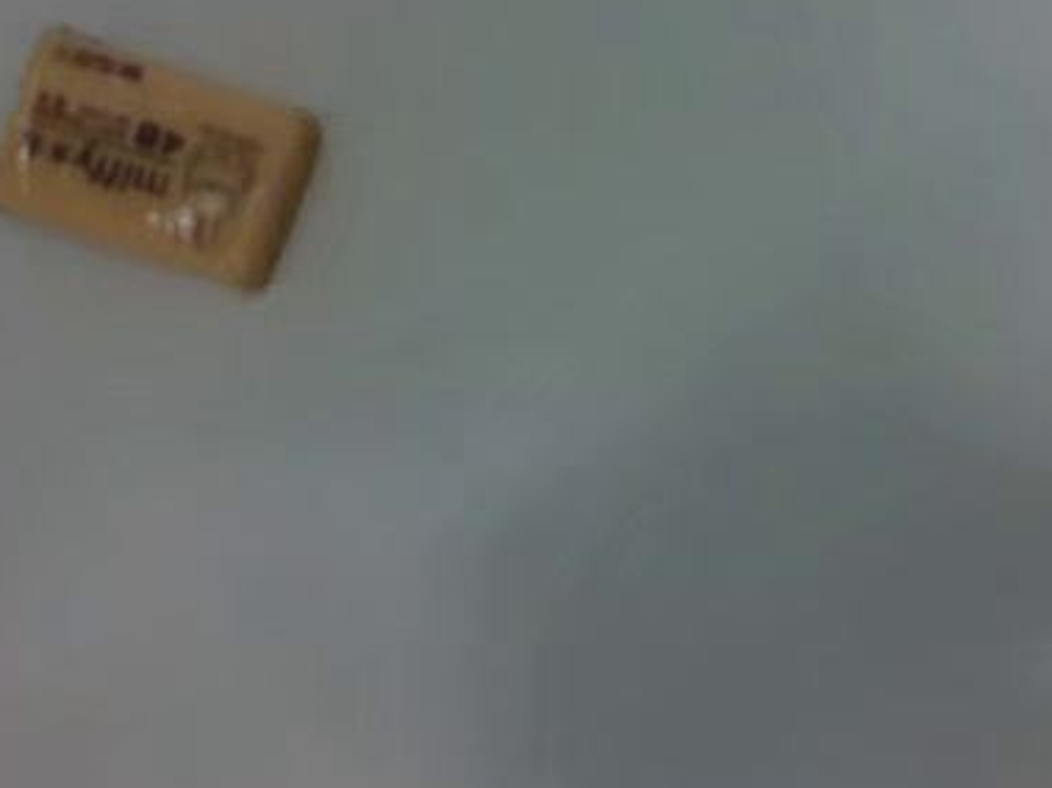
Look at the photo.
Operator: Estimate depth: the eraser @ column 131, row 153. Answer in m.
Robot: roughly 0.193m
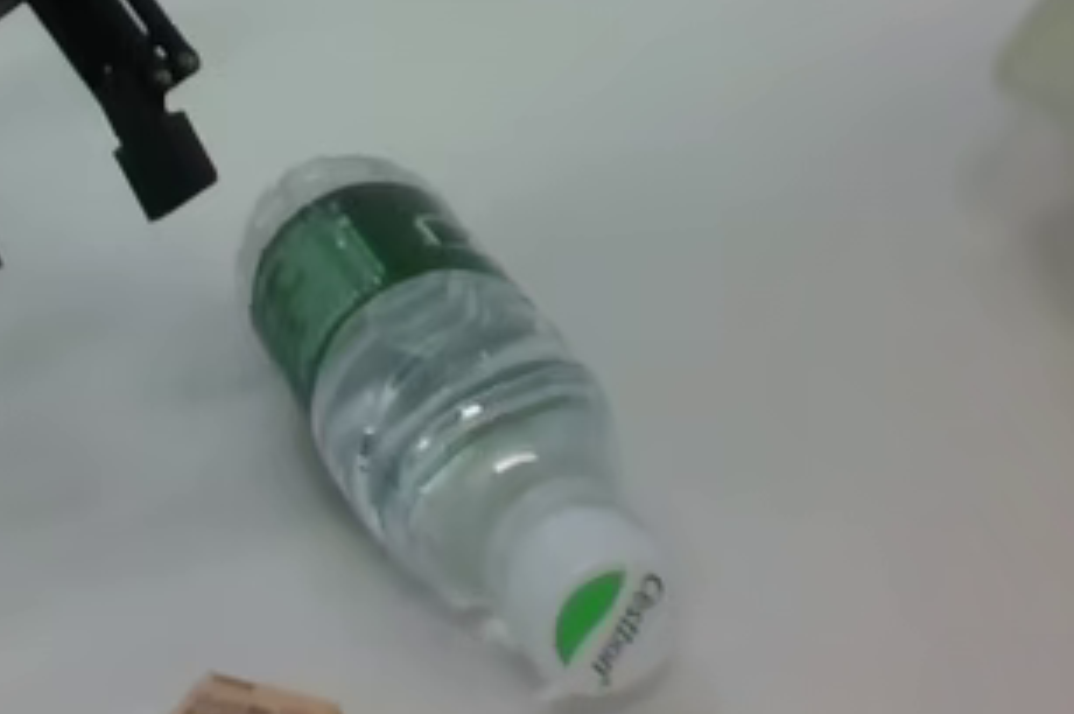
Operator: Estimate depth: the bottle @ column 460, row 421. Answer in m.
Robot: roughly 0.441m
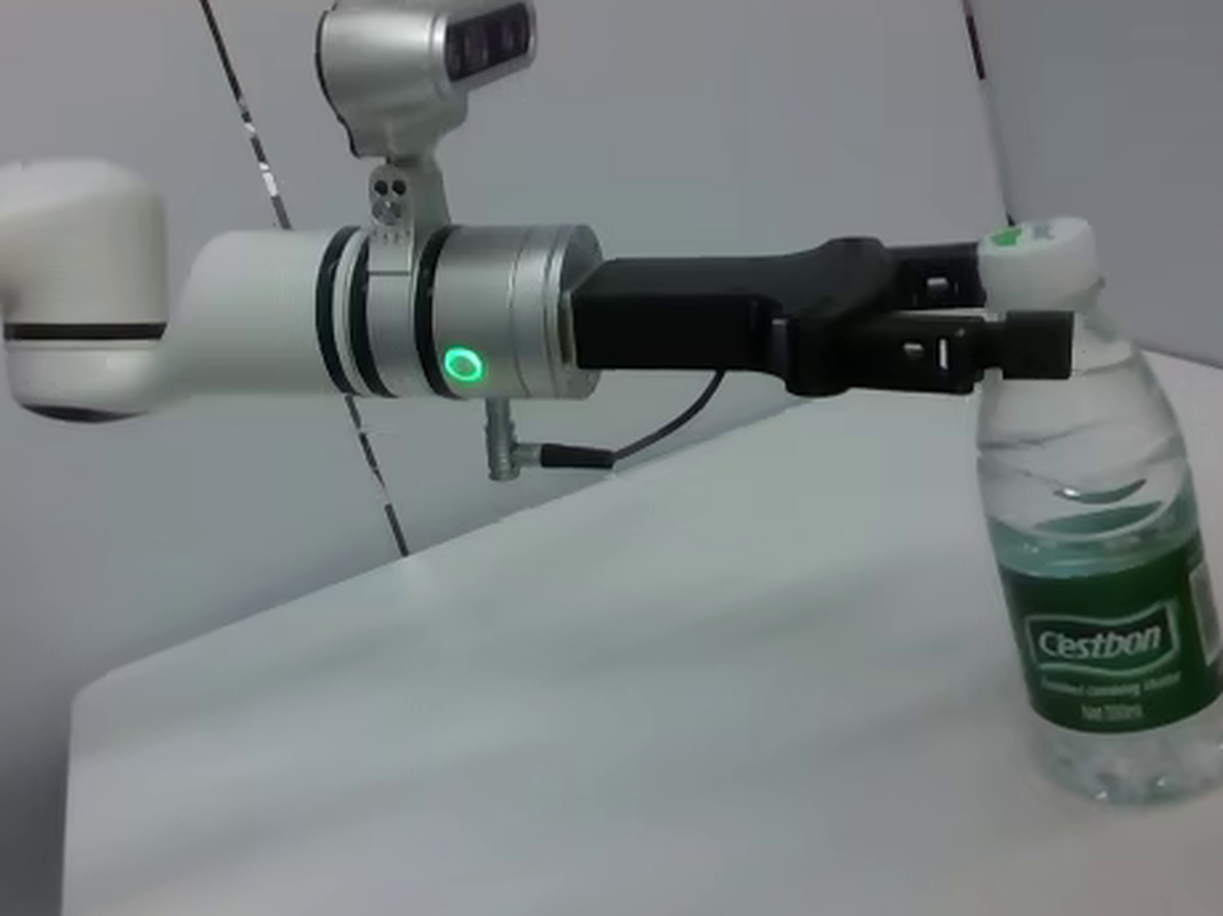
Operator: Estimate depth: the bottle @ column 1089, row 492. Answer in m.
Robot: roughly 0.464m
